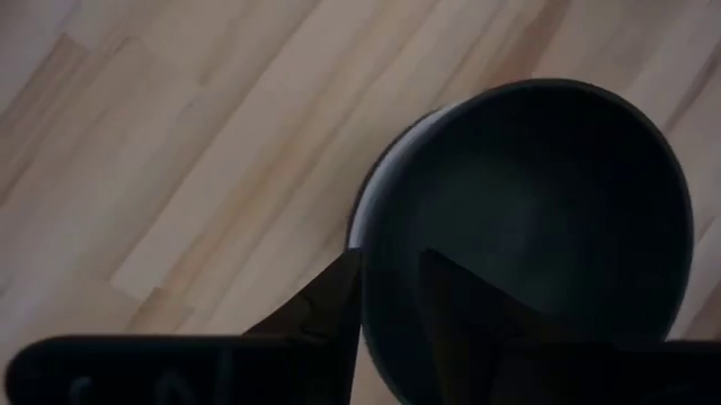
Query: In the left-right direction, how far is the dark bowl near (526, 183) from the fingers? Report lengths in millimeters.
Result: right 77 mm
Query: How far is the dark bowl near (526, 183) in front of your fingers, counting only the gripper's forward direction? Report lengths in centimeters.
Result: 9.1 cm
